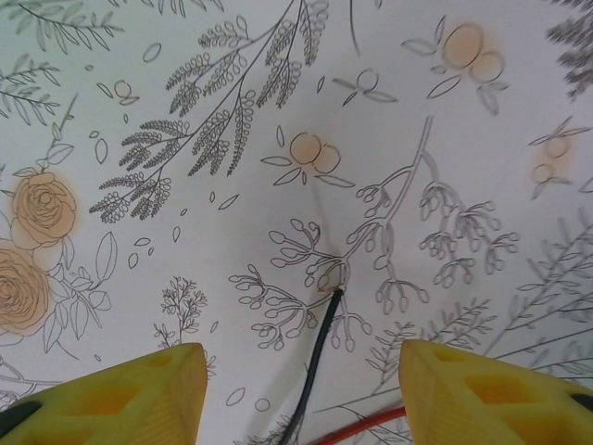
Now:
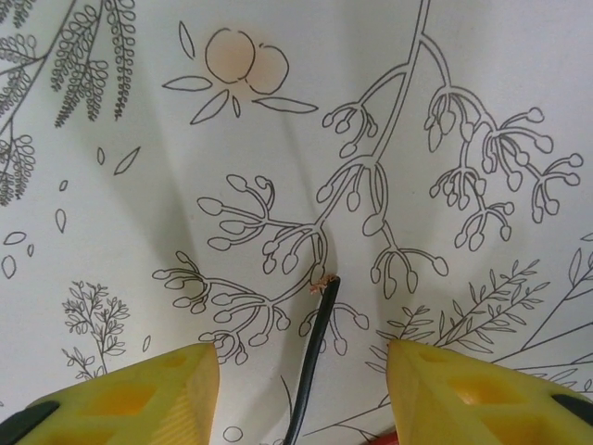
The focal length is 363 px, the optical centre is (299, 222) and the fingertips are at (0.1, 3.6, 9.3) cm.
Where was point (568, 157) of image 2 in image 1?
[509, 234]
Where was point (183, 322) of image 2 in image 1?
[243, 314]
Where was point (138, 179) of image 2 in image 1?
[233, 214]
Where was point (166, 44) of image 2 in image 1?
[267, 136]
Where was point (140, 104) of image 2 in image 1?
[244, 169]
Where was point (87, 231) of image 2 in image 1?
[192, 243]
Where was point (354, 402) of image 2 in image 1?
[353, 390]
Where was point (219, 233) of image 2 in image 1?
[279, 255]
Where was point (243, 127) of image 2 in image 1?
[306, 191]
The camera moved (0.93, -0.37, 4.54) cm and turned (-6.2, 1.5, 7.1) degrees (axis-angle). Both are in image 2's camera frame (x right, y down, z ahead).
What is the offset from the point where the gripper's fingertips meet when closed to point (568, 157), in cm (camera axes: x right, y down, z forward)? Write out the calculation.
Match in image 1: (509, 234)
Lens distortion: small
With the camera's turn undone = (509, 234) rotated by (6.2, -1.5, -7.1) degrees = (495, 170)
Disparity in x = 495 − 568 = -73 px
Pixels from centre = 495 − 299 = 196 px
Depth = (focal length × move right − pixels from centre × move ahead) / disparity = (363 × 0.93 − 196 × 4.54) / (-73) = (337.59 − 889.84) / (-73) = -552.25 / (-73) = 7.6 cm
Right of the camera = (x − centre x) × depth / focal length = (568 − 299) × 7.6 / 363 = 5.6 cm
Down from the camera = (y − centre y) × depth / focal length = (157 − 222) × 7.6 / 363 = -1.4 cm
Offset = (right, down, depth) − fingertips = (5.6, -1.4, 7.6) − (0.1, 3.6, 9.3) = (5.5, -5.0, -1.7) cm
Is that point where the fingertips would close? no
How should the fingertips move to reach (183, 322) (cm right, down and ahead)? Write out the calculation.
Match in image 1: (243, 314)
Lens distortion: small
With the camera's turn undone = (243, 314) rotated by (6.2, -1.5, -7.1) degrees = (244, 280)
Disparity in x = 244 − 183 = 61 px
Pixels from centre = 244 − 299 = -55 px
Depth = (focal length × move right − pixels from centre × move ahead) / disparity = (363 × 0.93 − (-55) × 4.54) / 61 = (337.59 − (-249.7)) / 61 = 587.29 / 61 = 9.6 cm
Right of the camera = (x − centre x) × depth / focal length = (183 − 299) × 9.6 / 363 = -3.1 cm
Down from the camera = (y − centre y) × depth / focal length = (322 − 222) × 9.6 / 363 = 2.6 cm
Offset = (right, down, depth) − fingertips = (-3.1, 2.6, 9.6) − (0.1, 3.6, 9.3) = (-3.2, -1.0, 0.3) cm
Is that point where the fingertips would close? maybe
